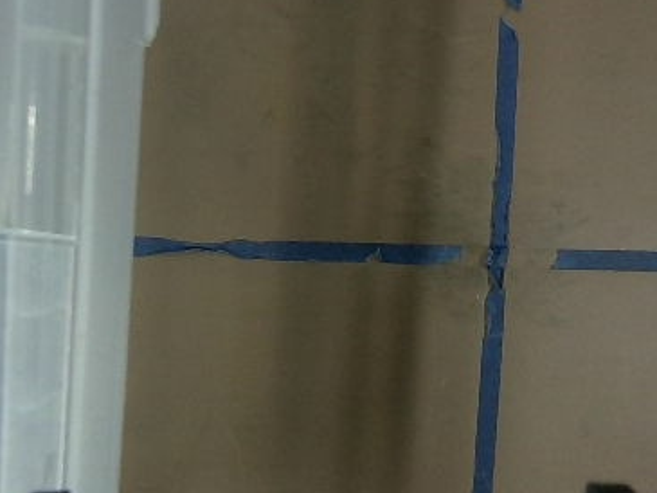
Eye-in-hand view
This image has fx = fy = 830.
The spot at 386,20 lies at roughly 396 millimeters from the camera.
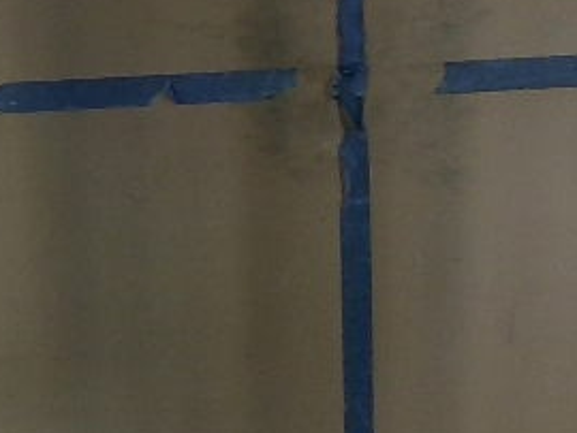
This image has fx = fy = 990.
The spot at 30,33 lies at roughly 308 millimeters from the camera.
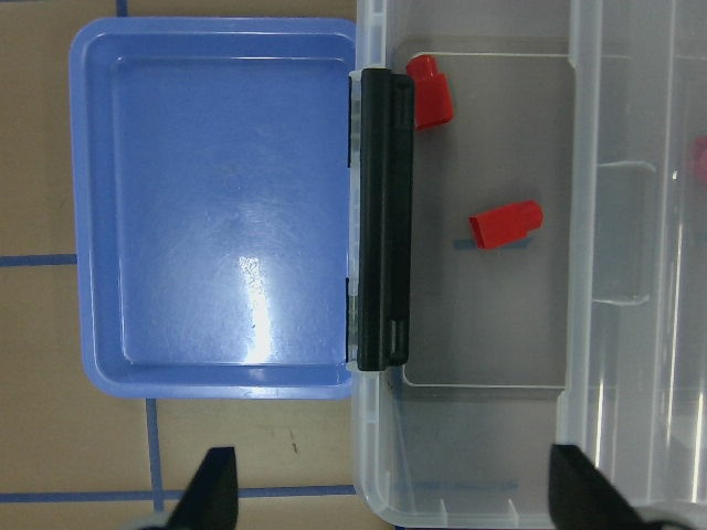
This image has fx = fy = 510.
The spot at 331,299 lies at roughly 485 millimeters from the camera.
